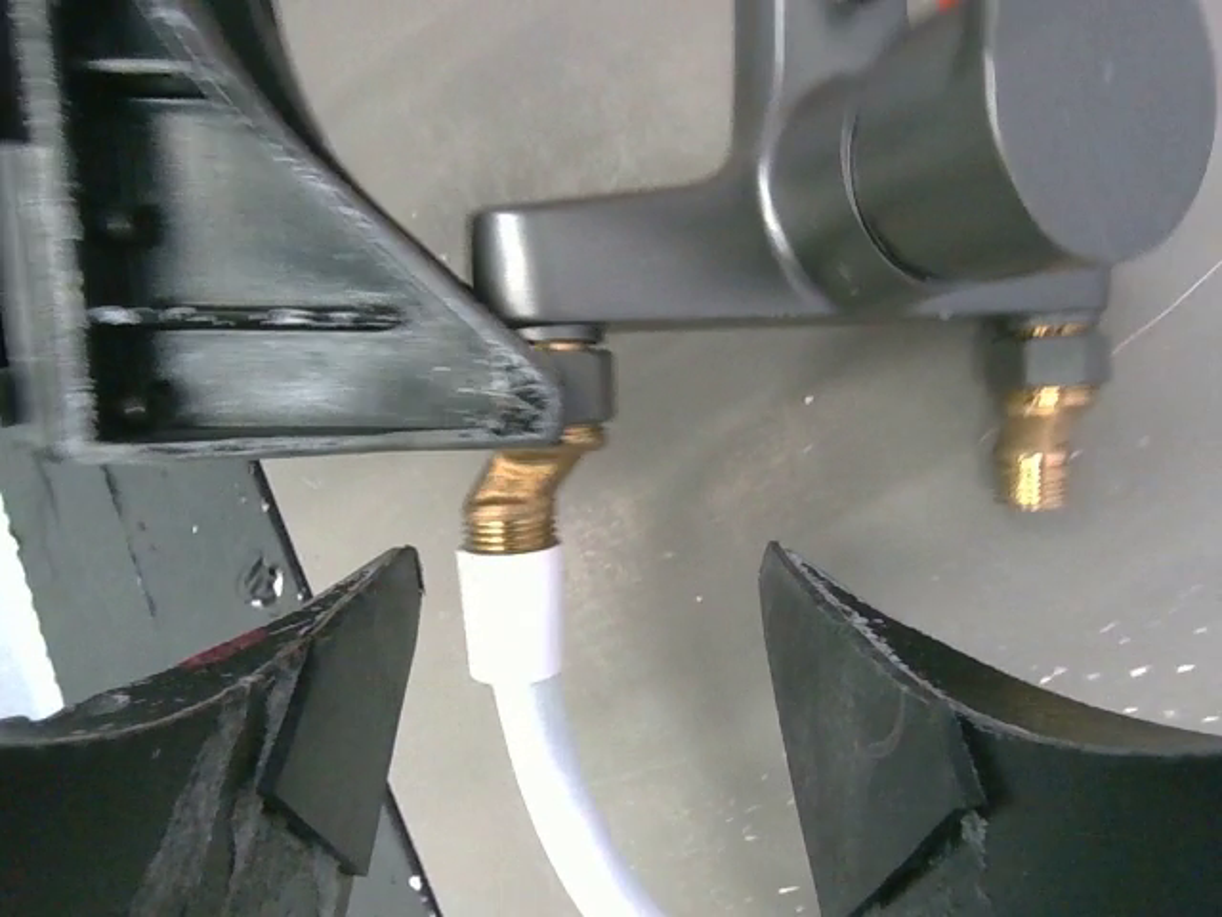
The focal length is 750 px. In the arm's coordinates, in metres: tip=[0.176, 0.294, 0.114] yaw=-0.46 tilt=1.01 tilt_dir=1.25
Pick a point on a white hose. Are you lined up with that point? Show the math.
White hose: pixel (510, 593)
Where the gripper would land if lowered straight down: (661, 564)
Error right in the picture: about -0.018 m
Error up in the picture: about -0.006 m
Picture right, in the arm's axes = (cos(yaw), sin(yaw)) = (cos(-0.46), sin(-0.46)) = (0.896, -0.444)
Picture up, in the arm's axes = (-sin(yaw), cos(yaw)) = (0.444, 0.896)
Move = error right * picture right + error up * picture up = -0.018 * (0.896, -0.444) + (-0.006) * (0.444, 0.896) = (-0.019, 0.003) m
New position = tip + move = (0.176, 0.294) + (-0.019, 0.003) = (0.157, 0.297) m
Length of the move = sqrt((-0.019)^2 + 0.003^2) = 0.019 m
Lined up (within 0.02 m)? 0.019 < 0.02, so yes
